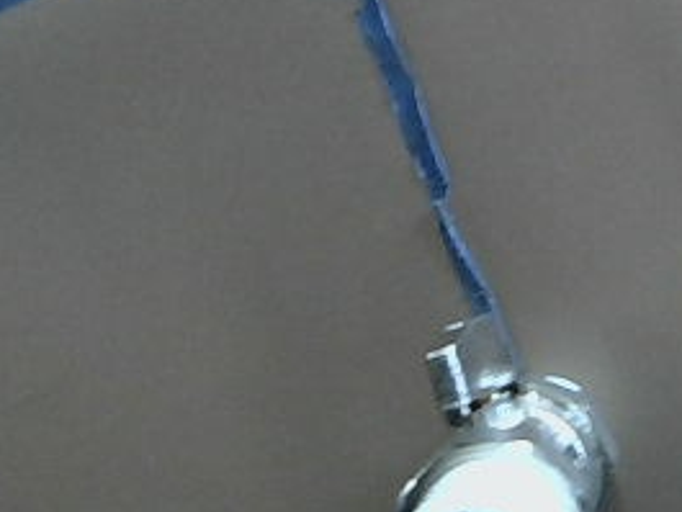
Q: What's the distance from my viewpoint to the surface at 371,502, in m? Leave out the unit.
A: 0.345
Q: Roughly how far is the surface at 83,50 from the surface at 371,502 in the actual scene, in m? Leave out the unit.
A: 0.155
Q: I want to know how far the surface at 83,50 is from the camera. [m] Leave out the unit.
A: 0.354
Q: Estimate how far from the lens the surface at 508,302 is. [m] Leave out the unit.
A: 0.325
Q: distance camera the surface at 101,400
[m] Leave out the unit.
A: 0.368
